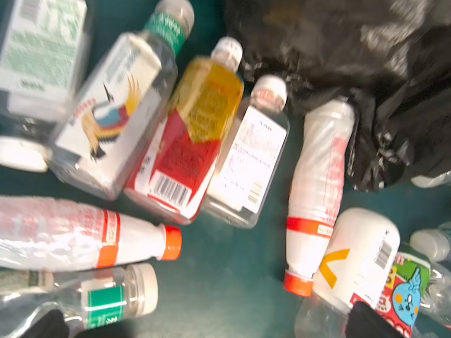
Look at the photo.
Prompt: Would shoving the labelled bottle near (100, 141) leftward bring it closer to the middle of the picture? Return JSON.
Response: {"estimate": "no"}

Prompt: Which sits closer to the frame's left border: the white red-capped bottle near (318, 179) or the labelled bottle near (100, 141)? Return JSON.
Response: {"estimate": "the labelled bottle"}

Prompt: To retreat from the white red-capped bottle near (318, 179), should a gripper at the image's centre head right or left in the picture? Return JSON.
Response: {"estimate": "left"}

